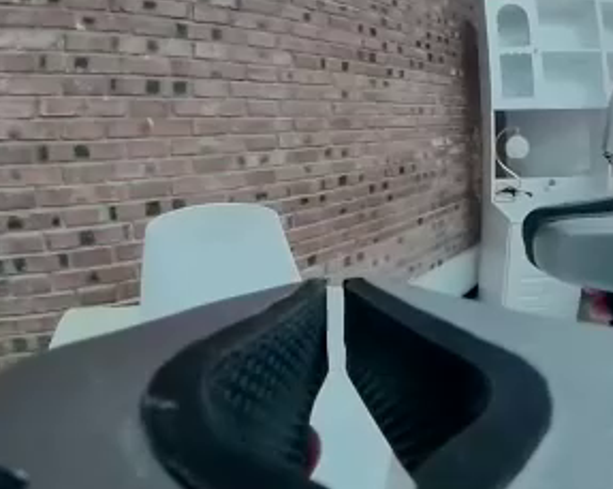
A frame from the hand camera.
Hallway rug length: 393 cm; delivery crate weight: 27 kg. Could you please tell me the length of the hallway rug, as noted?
393 cm
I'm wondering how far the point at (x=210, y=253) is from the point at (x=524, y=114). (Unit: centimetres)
232.9 centimeters
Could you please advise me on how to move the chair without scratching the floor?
Lift it rather than dragging it.
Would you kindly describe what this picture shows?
A dark gripper with textured inner surfaces is in the foreground, with a white chair in front of a brick wall and a white cabinet with shelves on the right.
